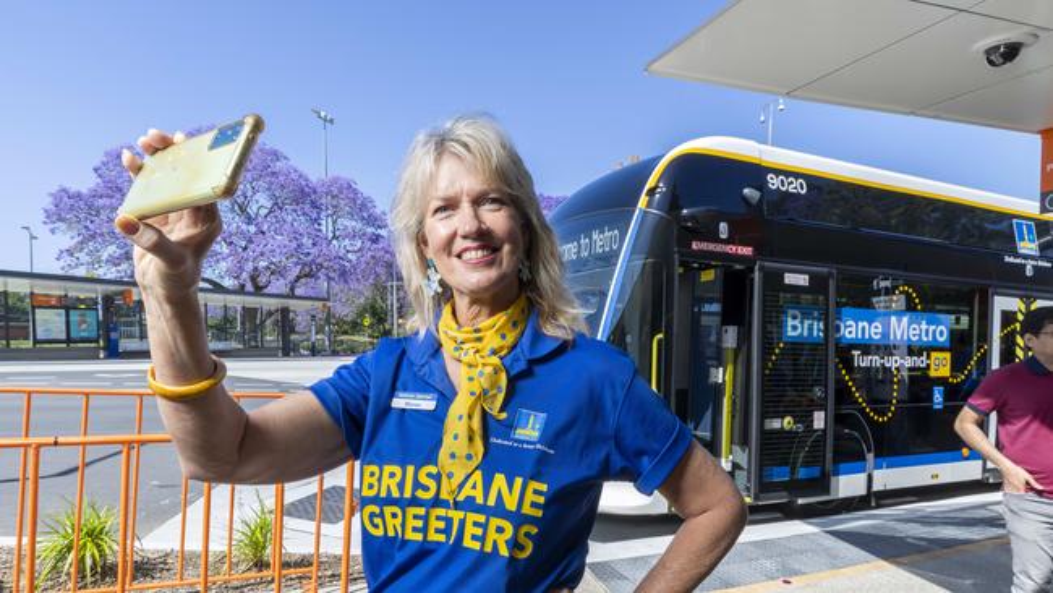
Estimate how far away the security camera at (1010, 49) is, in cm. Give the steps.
Edge pixels: (980, 54), (1038, 35)
Actual size ≈ 32.8 cm
Size in the image = sqrt((1038 - 980)^2 + (54 - 35)^2) = 61 px
Focal length ≈ 640 px
Distance = focal length * actual size / size in the image = 640 * 32.8 / 61 = 344.1 cm
